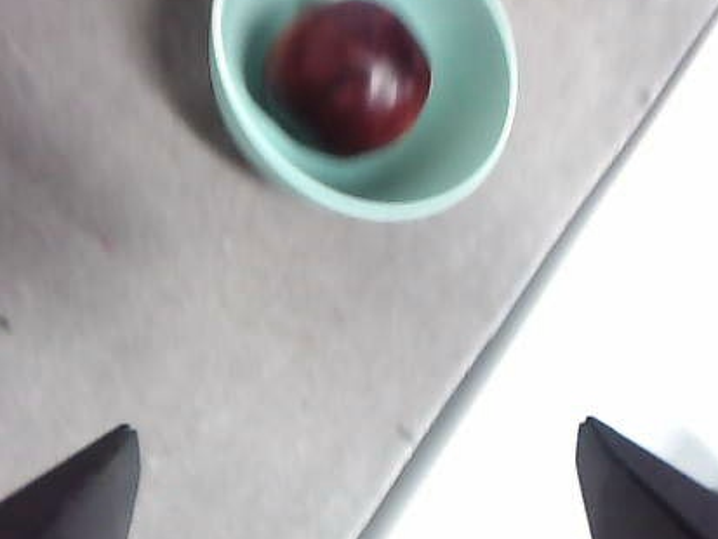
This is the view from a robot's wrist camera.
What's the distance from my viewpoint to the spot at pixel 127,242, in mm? Maybe 293 millimetres.
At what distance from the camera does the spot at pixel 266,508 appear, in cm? 30 centimetres or so.
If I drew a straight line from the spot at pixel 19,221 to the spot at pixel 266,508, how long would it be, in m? Straight line: 0.14 metres.
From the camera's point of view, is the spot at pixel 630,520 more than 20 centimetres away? no
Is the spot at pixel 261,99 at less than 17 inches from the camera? yes
